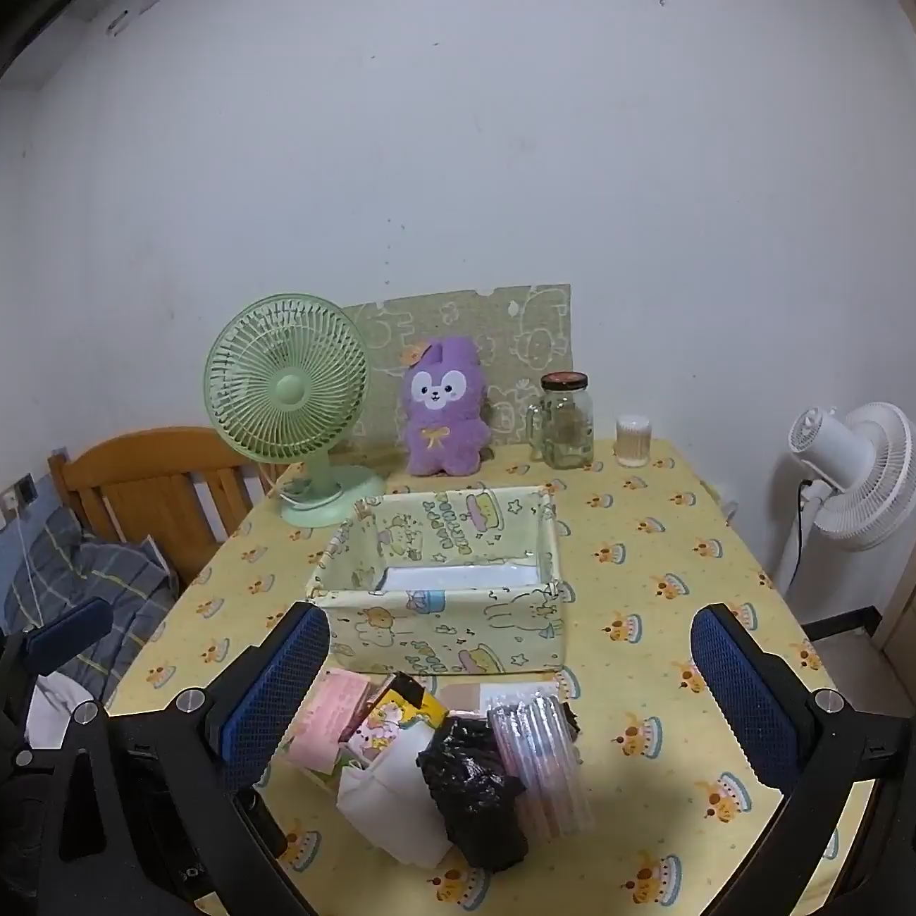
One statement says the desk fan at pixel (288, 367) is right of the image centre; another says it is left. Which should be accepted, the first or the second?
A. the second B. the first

A

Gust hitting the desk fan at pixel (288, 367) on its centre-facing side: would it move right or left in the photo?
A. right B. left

B

